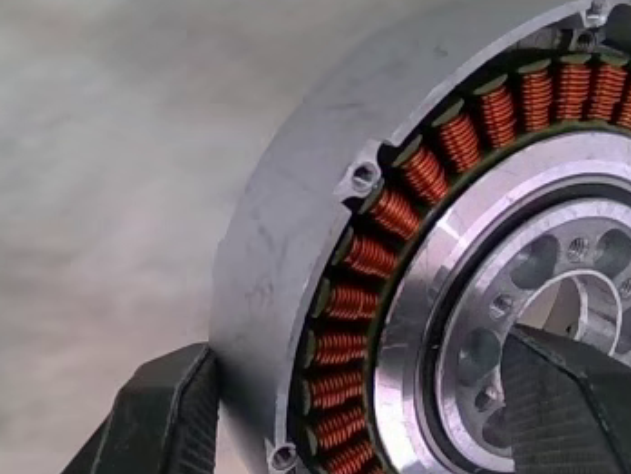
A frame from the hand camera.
What distance separates the point at (x=58, y=29) from the camera? [cm] Return JSON.
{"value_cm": 9.5}
Depth estimate for the point at (x=486, y=211), please. [cm] Return JSON.
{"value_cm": 9.4}
How far is the point at (x=354, y=51) from me, looking through this camera? [cm] Return JSON.
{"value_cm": 10.8}
Let me check the distance from the point at (x=354, y=51) to the point at (x=486, y=211). [cm] Return JSON.
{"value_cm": 3.2}
How far is the point at (x=58, y=29) away from the point at (x=383, y=213)? [cm] Return JSON.
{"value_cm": 4.9}
Compute the depth of the point at (x=515, y=91) in camera coordinates. [cm] Return JSON.
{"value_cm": 9.5}
